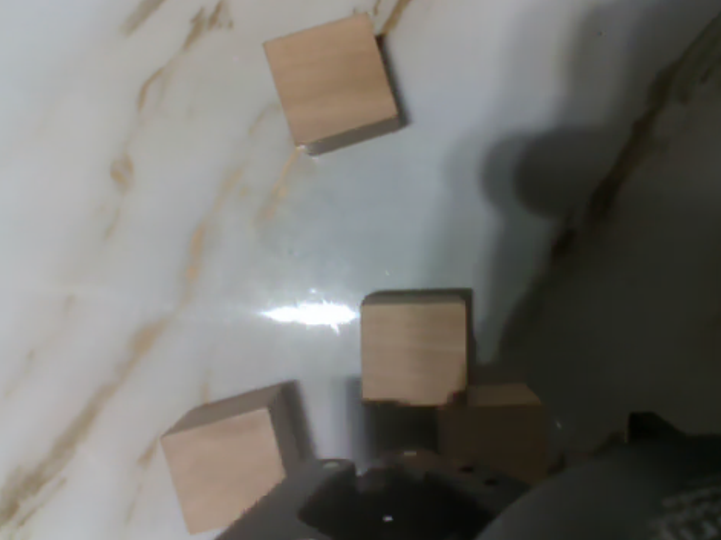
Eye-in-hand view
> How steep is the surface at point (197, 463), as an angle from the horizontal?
About 3 deg
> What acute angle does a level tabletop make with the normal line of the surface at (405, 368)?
About 86 deg
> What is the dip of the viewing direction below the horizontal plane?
About 86 deg
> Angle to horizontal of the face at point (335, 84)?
About 2 deg
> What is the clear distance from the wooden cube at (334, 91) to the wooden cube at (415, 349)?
About 4 centimetres
